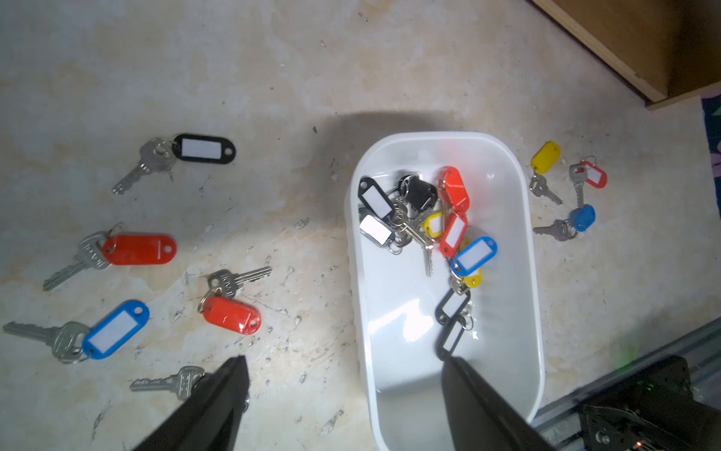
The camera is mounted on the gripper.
Direction in the image for moving the red-tagged key @ column 126, row 249 to the blue-tagged key @ column 128, row 318? Answer up or down.
Answer:
down
Looking at this shot, are the fingertips on the right side of the silver key @ column 88, row 257?
Answer:
yes
Toward which side of the photo does the blue-tagged key @ column 128, row 318 have to be moved to sit in line with the gripper?
Answer:
right
camera fixed. does the red-tagged key @ column 126, row 249 move left or right to get centred horizontally?
Answer:
right
Would a 52 millimeters forward shift leave the gripper's fingertips beyond the red-tagged key @ column 126, row 249?
Answer:
no
